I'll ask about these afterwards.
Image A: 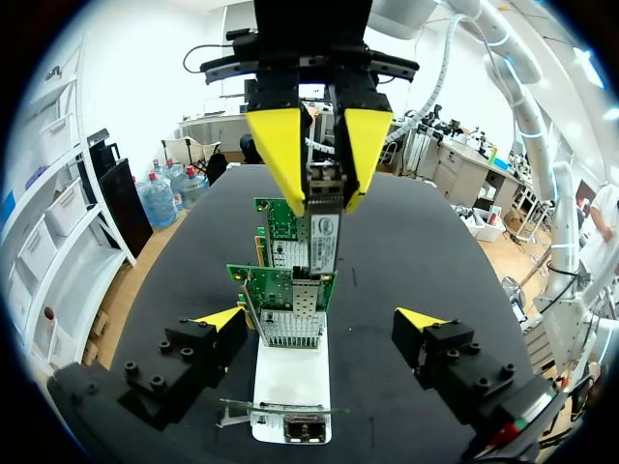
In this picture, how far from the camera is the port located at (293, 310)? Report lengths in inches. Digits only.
5.5
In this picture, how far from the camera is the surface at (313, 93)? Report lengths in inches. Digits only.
82.8
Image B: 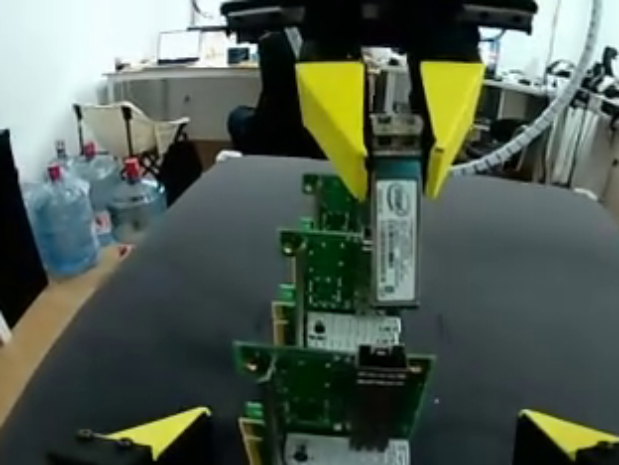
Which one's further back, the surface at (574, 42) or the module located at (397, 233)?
surface at (574, 42)
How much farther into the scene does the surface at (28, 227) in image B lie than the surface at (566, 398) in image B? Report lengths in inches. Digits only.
46.9
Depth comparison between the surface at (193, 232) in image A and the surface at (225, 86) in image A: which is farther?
surface at (225, 86) in image A
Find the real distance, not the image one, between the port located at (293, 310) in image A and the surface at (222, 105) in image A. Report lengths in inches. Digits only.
108.7
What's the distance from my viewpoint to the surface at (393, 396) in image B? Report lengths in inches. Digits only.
4.7
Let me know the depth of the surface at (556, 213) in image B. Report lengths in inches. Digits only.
22.7
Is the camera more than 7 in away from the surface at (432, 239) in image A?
Yes.
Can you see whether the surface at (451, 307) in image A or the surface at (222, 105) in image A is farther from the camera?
surface at (222, 105) in image A
